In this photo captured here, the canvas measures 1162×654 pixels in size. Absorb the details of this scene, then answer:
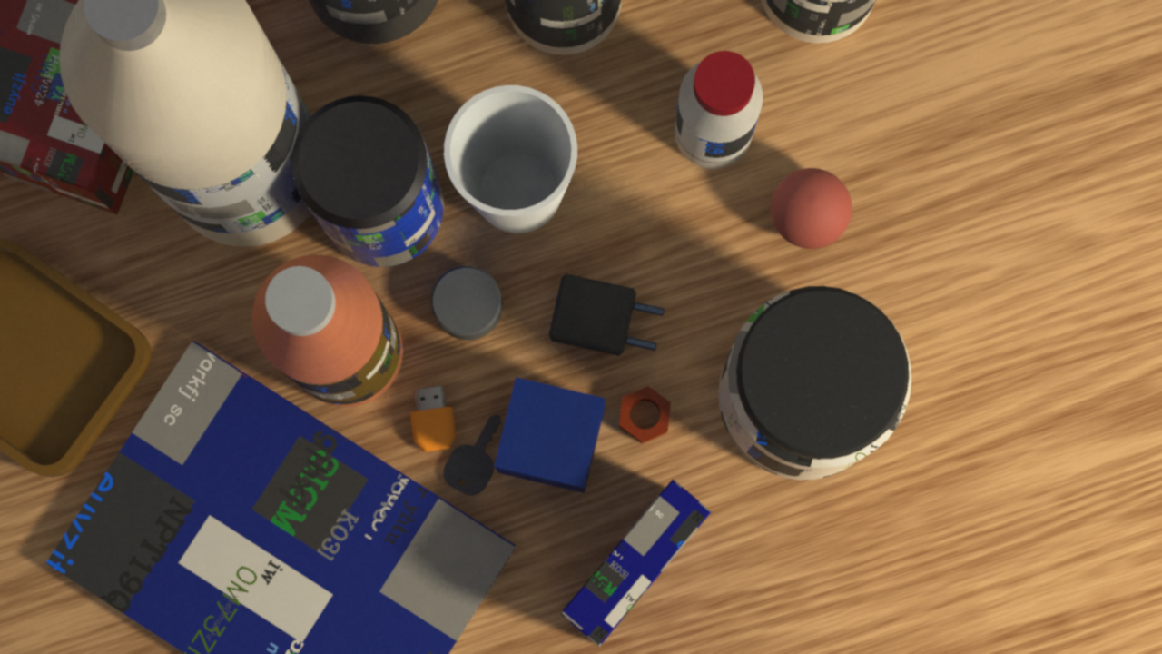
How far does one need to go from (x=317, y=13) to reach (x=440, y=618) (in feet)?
1.085

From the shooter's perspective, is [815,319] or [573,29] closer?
[815,319]

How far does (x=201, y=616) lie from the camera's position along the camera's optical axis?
44.79 inches

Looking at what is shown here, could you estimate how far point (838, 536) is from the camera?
1152 mm

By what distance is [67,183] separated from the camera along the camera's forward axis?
3.644 ft

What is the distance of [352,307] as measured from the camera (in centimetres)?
101.7

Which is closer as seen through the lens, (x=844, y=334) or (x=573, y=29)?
(x=844, y=334)

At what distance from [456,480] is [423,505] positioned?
2.3cm

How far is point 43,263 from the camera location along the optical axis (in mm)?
1158

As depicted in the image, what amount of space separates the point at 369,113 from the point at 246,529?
23.6cm

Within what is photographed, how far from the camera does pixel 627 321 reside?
3.791ft

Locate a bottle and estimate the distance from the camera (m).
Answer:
[328, 331], 1.004 m

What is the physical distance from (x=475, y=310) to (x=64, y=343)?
0.726 ft

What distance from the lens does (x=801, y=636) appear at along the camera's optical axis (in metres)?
1.145

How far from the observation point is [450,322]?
114.8 cm

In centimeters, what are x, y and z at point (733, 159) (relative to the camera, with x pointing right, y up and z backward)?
(8.1, 8.9, -116.6)

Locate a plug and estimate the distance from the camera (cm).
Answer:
(596, 315), 115.5 cm

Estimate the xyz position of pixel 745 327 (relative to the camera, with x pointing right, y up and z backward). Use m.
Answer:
(0.081, 0.000, -1.071)

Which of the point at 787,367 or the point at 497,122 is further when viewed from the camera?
the point at 497,122
